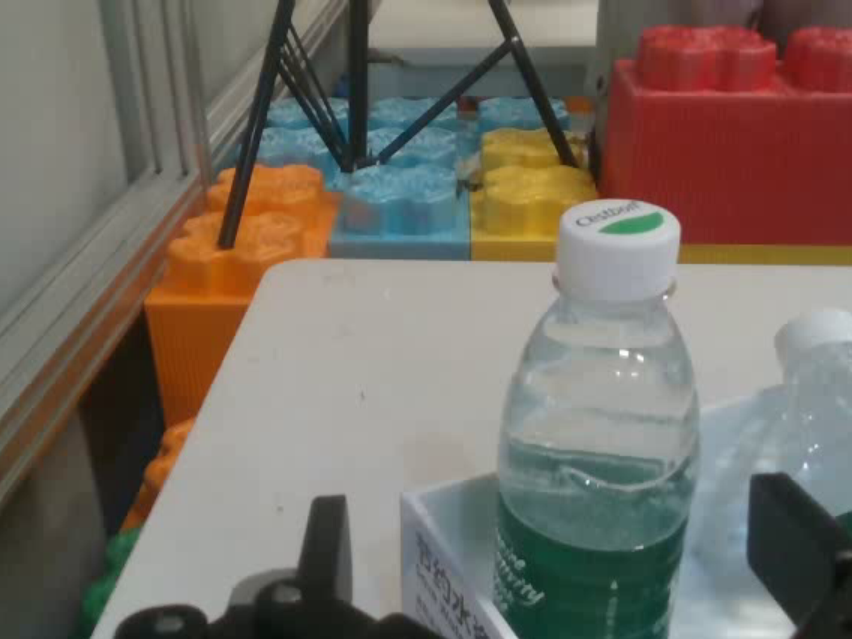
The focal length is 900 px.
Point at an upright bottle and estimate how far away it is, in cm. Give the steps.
Pixel: (597, 495)
Endpoints: (501, 422), (699, 436)
Apparent size = √((699 − 501)² + (436 − 422)²) = 198 px
Real size ≈ 5.7 cm
Depth = focal length × real size / apparent size = 900 × 5.7 / 198 = 25.9 cm
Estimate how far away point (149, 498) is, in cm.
77.3
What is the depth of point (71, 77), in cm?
84.6
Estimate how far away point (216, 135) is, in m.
1.116
